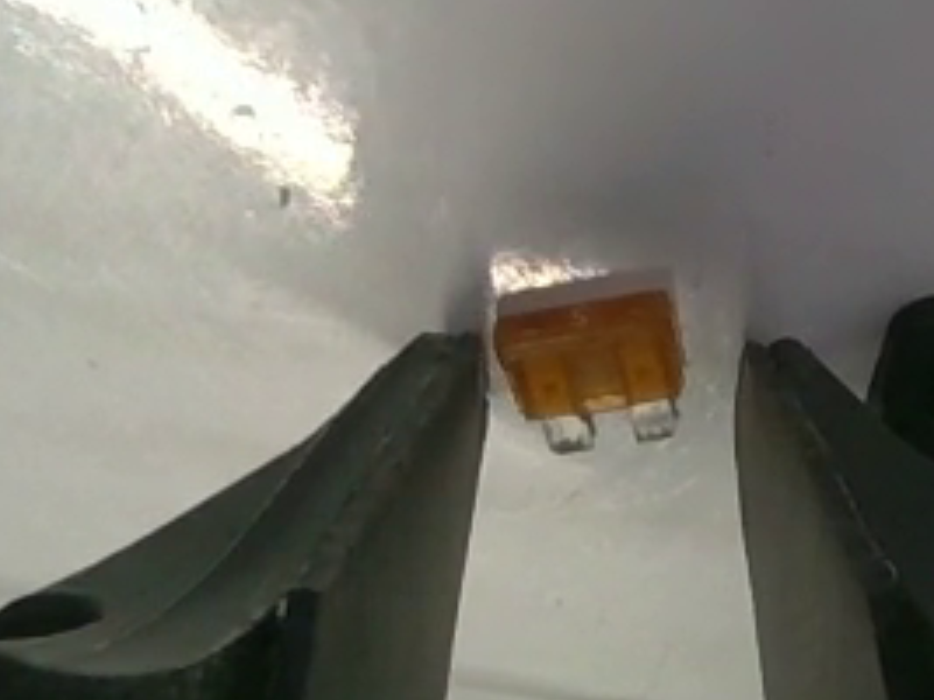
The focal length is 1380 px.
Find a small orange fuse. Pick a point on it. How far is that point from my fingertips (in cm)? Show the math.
Where the fingertips would meet: at (580, 364), depth ≈ 14.9 cm
Small orange fuse: at (589, 348), depth ≈ 14.1 cm
Ahead = object depth - fingertip depth = 14.1 - 14.9 = -0.8 cm
Right of the fingertips ≈ 0.1 cm
Down from the fingertips ≈ -0.3 cm
Distance = √(ahead² + right² + down²) = √((-0.8)² + 0.1² + (-0.3)²) = 0.9 cm
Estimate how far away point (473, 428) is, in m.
0.147
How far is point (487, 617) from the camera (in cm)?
16.7
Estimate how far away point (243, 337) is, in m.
0.147
